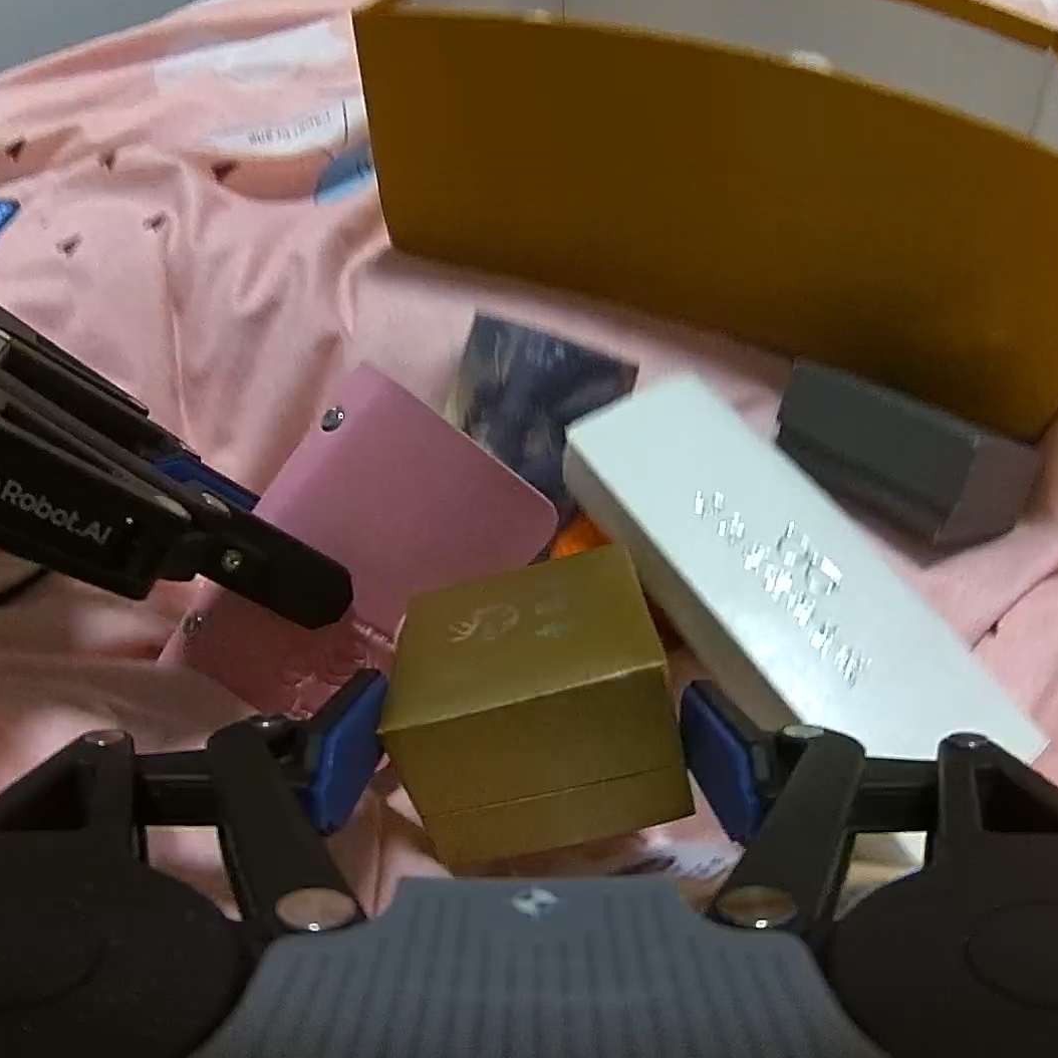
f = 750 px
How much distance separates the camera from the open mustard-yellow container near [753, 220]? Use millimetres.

Approx. 241 mm.

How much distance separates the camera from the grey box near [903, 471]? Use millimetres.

Approx. 208 mm.

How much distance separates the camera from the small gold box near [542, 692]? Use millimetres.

Approx. 121 mm.

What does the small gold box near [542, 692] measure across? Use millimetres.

Approx. 50 mm.

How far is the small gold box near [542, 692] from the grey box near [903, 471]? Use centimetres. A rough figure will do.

Approx. 15 cm.

